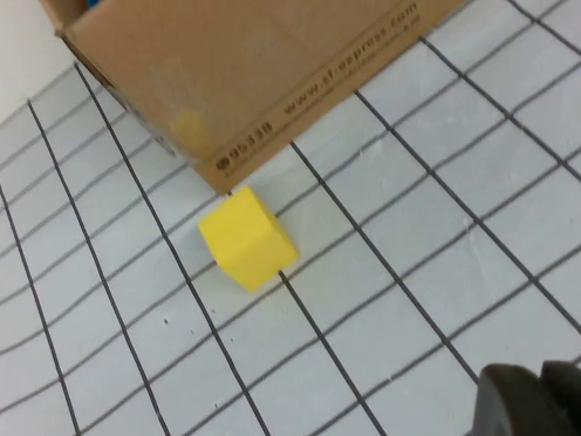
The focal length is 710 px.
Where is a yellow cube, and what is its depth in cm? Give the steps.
Position in the image: (245, 236)
Edges: (220, 205), (272, 275)
Span in the image = sqrt((272 - 220)^2 + (275 - 205)^2) = 87 px
True span ≈ 4.8 cm
Depth = focal length * true span / span in the image = 710 * 4.8 / 87 = 39.2 cm
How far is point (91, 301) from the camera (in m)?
0.44
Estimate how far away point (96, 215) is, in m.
0.48
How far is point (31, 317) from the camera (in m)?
0.46
